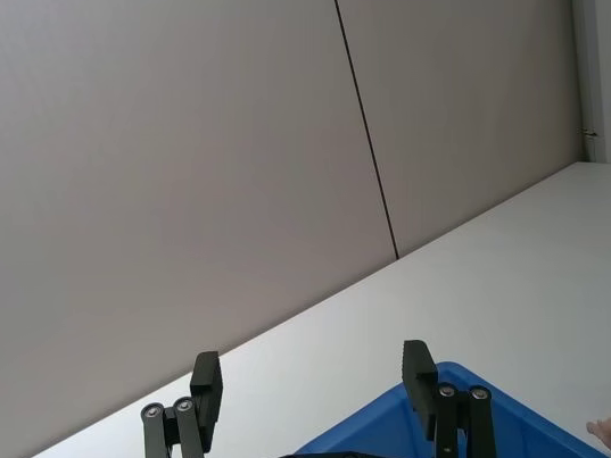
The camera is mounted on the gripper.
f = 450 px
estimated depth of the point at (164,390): 52.2 cm
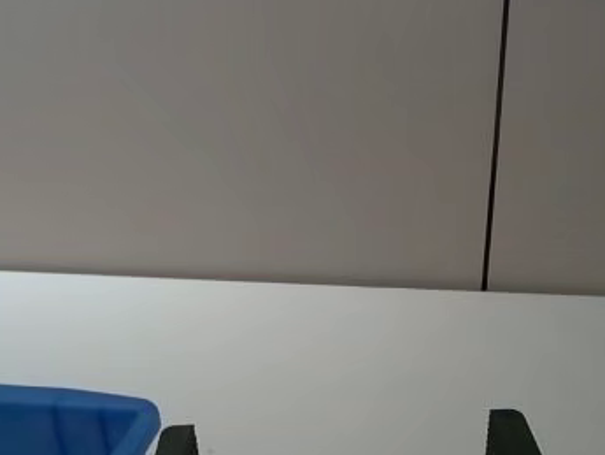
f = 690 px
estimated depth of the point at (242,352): 49.5 cm
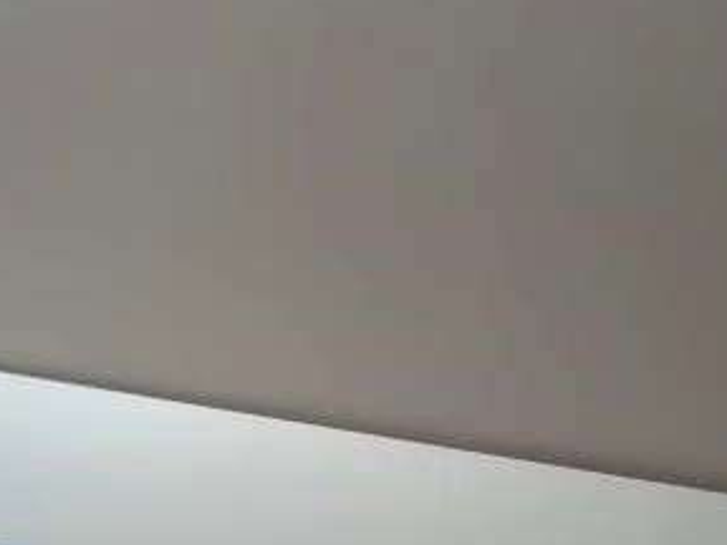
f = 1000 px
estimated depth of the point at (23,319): 72.9 cm
